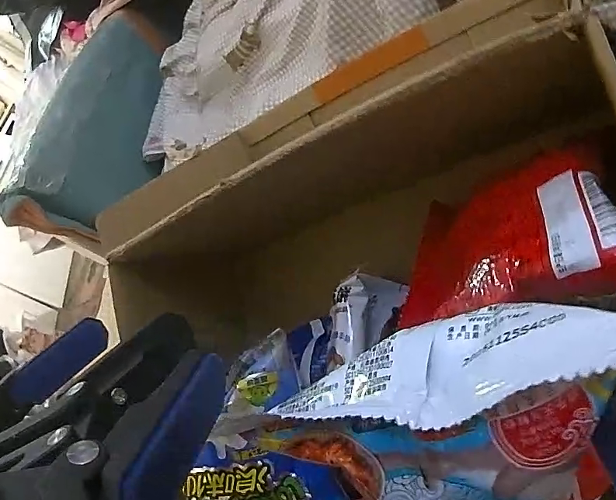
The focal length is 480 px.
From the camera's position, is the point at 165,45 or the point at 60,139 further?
the point at 165,45

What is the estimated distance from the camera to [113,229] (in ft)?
0.959

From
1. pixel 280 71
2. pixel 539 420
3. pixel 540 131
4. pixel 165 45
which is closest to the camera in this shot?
pixel 539 420

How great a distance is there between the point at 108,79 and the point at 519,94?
69.9 centimetres

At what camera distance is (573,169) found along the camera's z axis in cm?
14.1

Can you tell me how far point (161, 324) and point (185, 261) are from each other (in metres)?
0.166

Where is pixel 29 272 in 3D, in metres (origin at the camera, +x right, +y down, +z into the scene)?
(-1.601, 0.149, 2.400)

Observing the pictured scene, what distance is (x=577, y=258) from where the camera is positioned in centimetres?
12.6

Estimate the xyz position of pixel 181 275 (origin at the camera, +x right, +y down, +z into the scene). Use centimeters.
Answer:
(-8.6, 1.7, 31.6)

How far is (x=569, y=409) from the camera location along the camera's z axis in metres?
0.092

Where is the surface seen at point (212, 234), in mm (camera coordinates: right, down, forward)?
(-56, -8, 274)

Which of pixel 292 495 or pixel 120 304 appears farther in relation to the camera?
pixel 120 304

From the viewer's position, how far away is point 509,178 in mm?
171

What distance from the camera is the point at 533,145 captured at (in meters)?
0.214

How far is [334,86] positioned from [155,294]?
200mm

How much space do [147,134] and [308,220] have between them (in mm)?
534

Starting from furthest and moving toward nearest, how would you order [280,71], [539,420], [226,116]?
[226,116], [280,71], [539,420]

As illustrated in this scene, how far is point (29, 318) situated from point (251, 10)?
88.47 inches

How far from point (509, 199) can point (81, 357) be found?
0.204 metres

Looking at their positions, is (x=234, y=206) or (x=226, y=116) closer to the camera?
(x=234, y=206)

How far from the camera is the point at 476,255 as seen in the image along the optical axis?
16.4 centimetres

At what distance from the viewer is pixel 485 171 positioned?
23.1cm

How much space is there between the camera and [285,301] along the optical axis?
1.050 ft
